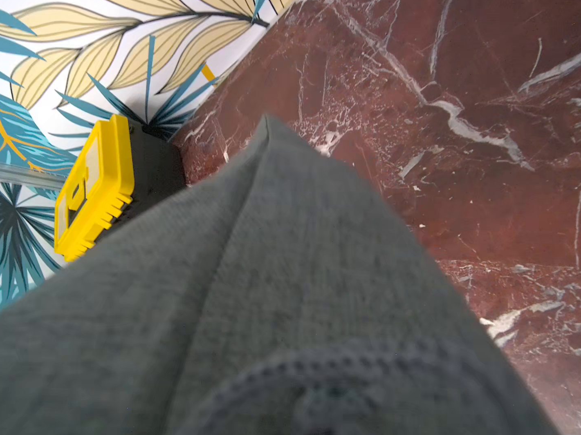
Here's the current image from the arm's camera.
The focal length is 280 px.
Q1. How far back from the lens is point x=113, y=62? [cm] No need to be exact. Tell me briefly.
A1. Around 51cm.

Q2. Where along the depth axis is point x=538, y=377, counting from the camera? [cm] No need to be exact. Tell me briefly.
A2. Close to 26cm.

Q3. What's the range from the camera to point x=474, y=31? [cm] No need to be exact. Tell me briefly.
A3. I'd say 32cm.

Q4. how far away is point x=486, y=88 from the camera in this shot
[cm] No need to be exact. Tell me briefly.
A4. Approximately 31cm.

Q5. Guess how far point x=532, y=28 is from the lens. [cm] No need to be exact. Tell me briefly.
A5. 29cm from the camera.

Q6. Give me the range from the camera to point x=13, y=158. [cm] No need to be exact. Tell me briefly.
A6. The camera is 62cm from point x=13, y=158.

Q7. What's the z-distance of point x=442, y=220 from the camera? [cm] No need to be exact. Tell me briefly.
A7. 31cm, roughly.

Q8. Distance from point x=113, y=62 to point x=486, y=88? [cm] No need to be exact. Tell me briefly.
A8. Straight line: 60cm.

